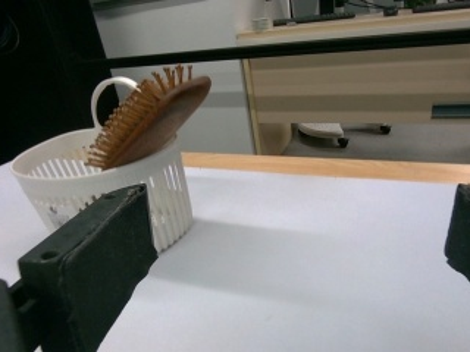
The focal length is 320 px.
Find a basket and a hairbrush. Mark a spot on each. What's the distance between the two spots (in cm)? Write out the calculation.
Basket: at (63, 184), depth ~ 25.0 cm
Hairbrush: at (147, 118), depth ~ 23.3 cm
Gap across the image ~ 8.8 cm
Depth gap = 25.0 - 23.3 = 1.7 cm
Distance = sqrt(gap across the image**2 + depth gap**2) = sqrt(8.8**2 + 1.7**2) = 9.0 cm
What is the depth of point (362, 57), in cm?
127.8
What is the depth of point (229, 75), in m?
1.473
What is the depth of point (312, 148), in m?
1.974
